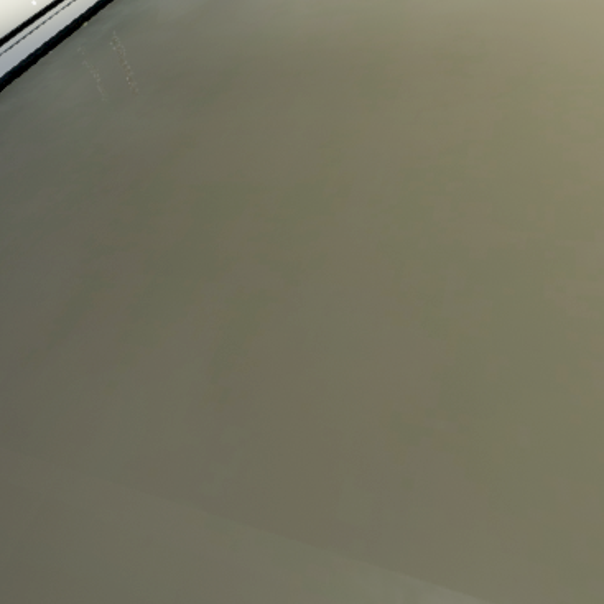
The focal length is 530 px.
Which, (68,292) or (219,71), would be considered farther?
(219,71)

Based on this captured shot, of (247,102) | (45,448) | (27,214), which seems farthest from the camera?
(247,102)

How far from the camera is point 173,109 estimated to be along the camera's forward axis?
158 cm

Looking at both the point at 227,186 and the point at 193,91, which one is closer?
the point at 227,186

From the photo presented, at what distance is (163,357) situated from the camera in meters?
0.96

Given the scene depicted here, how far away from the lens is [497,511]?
698 mm

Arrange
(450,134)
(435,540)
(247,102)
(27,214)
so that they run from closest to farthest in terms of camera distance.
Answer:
(435,540) → (450,134) → (27,214) → (247,102)

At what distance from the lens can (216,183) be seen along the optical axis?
1.27 meters

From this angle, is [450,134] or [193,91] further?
[193,91]

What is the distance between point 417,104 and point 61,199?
0.97 m

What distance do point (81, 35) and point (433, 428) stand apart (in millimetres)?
2353

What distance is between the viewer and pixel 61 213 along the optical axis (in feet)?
4.36

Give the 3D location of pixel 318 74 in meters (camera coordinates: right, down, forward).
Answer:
(0.05, -0.69, 1.53)

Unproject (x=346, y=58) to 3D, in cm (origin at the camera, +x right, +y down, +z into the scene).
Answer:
(13, -75, 156)

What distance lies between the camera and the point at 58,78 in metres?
1.96

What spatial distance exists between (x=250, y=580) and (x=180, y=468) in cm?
19

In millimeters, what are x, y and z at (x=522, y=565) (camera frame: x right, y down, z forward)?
(251, 299, 658)

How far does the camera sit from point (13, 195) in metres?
1.44

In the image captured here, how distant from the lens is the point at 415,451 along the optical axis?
76 centimetres

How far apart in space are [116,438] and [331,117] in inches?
37.2

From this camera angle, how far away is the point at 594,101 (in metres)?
1.18

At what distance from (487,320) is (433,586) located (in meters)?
0.40

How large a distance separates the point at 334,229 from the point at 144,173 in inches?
23.8
